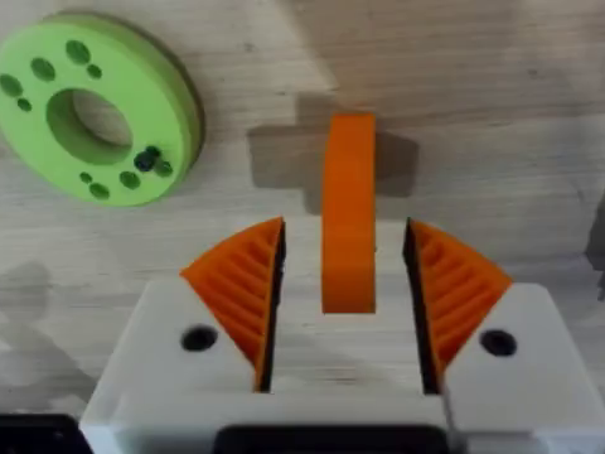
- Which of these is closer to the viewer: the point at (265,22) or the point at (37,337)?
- the point at (265,22)
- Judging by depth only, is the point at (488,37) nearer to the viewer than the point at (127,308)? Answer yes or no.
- yes
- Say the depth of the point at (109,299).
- 31 centimeters
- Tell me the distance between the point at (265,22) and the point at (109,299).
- 21 centimeters
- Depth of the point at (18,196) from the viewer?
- 27 centimeters
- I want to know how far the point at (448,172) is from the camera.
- 23 centimeters
